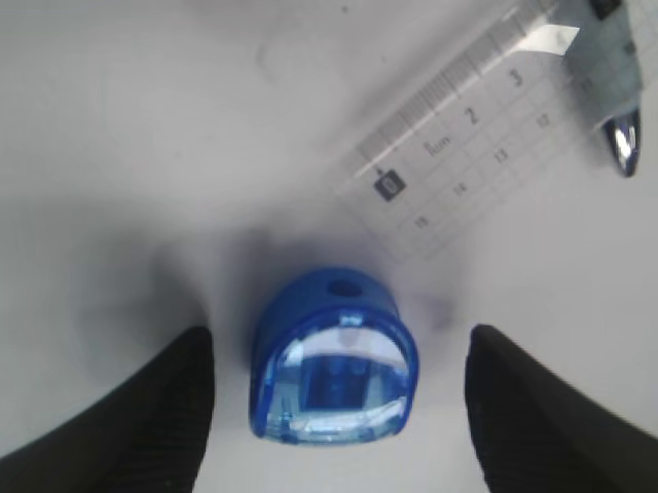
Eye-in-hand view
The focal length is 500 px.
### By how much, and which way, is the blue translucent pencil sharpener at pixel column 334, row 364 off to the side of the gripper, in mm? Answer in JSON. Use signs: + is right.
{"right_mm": -1}

